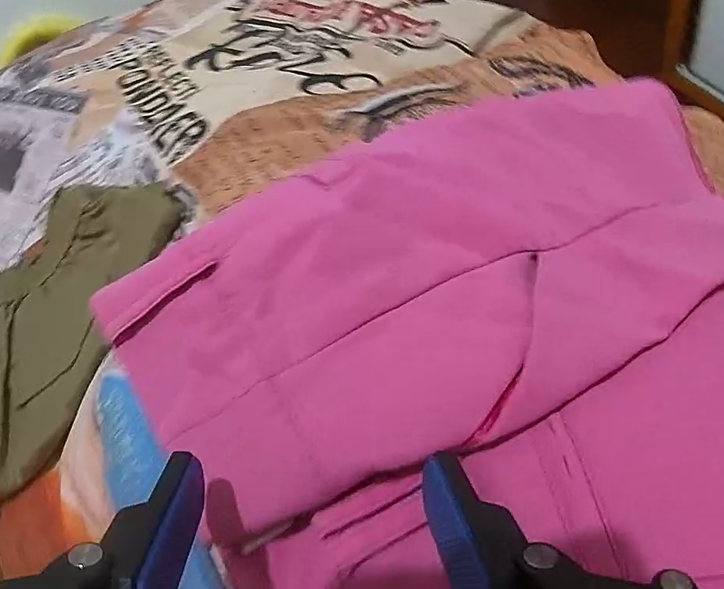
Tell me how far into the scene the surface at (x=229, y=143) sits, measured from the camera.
Close to 30.0 centimeters.
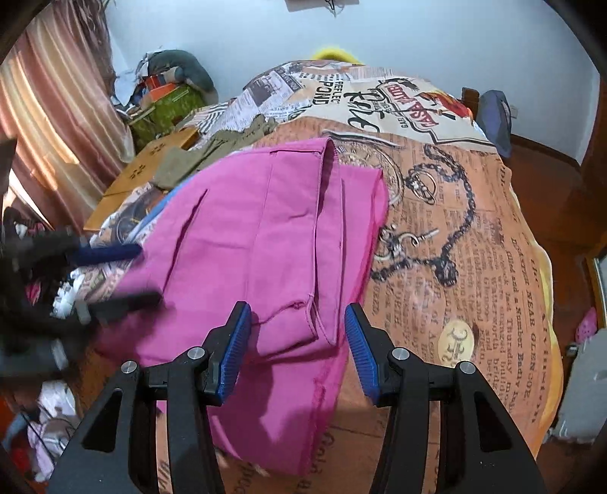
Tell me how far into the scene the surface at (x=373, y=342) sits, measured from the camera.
Close to 8.5 centimeters.
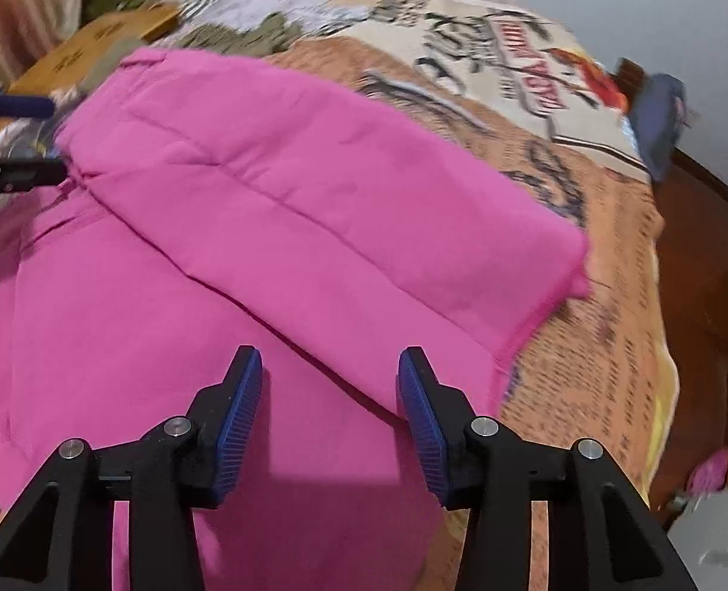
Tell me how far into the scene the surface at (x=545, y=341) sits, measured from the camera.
Close to 19.9 centimeters.
